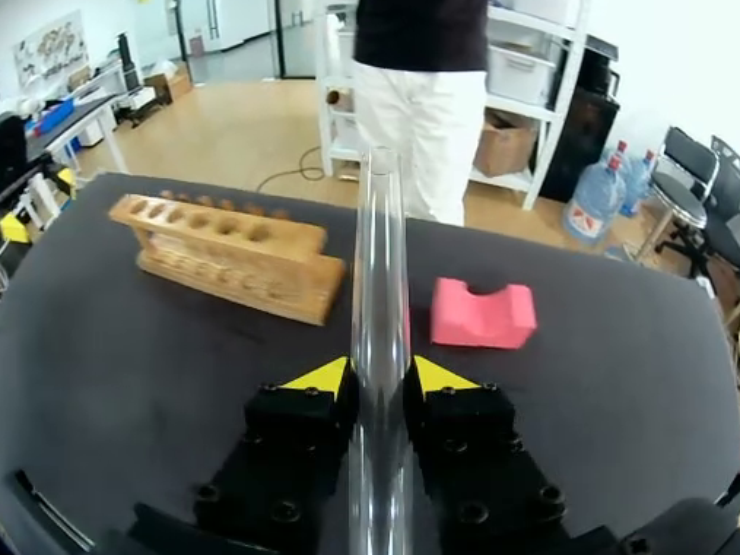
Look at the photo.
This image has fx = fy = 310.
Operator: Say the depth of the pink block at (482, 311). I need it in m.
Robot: 0.249 meters
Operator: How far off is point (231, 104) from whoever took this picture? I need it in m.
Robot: 2.469 meters
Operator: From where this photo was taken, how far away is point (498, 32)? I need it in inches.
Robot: 45.6 inches
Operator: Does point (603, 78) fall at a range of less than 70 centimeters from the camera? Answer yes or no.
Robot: No
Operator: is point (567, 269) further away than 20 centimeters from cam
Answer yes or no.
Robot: Yes
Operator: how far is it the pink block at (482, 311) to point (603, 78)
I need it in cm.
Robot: 171.9 centimeters
